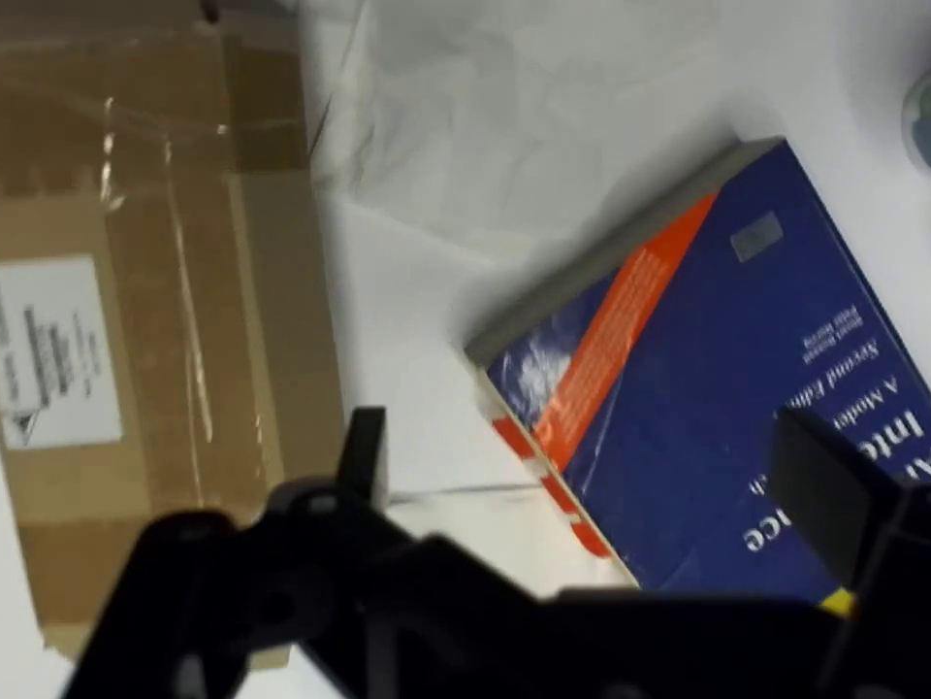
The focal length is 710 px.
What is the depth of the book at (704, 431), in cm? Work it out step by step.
Real size ≈ 17.9 cm
Edges: (581, 510), (886, 316)
Size in pixels = sqrt((886 - 581)^2 + (510 - 316)^2) = 361 px
Depth = focal length * real size / size in pixels = 710 * 17.9 / 361 = 35.2 cm
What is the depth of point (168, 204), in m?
0.286
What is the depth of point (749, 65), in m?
0.360
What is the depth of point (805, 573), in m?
0.368
